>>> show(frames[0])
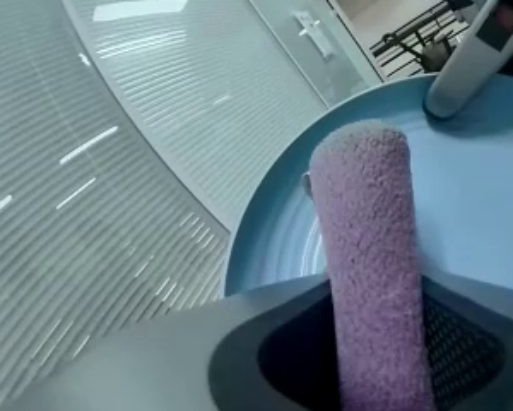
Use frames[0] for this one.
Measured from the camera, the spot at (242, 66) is 3.9 ft away.
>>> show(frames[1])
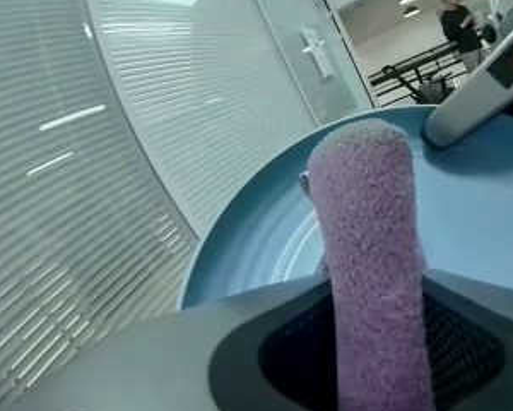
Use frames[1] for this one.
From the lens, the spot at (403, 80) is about 8.0 ft away.
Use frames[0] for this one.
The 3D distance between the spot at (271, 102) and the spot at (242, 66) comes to 0.7 ft.
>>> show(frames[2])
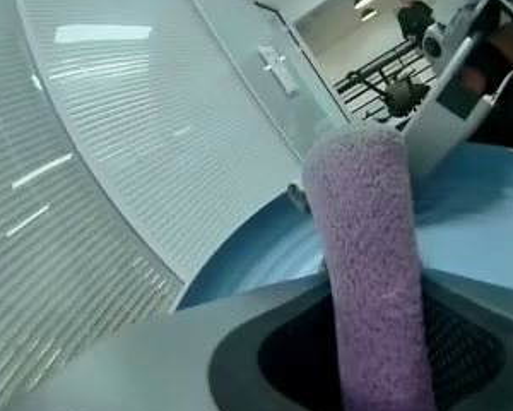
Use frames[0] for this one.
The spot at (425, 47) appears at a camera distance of 7.8 ft.
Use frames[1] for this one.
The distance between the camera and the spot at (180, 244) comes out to 2.7 ft.
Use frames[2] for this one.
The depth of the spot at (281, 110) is 5.9 ft.
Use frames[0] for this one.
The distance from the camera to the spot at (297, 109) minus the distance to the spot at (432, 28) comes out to -3.6 ft.
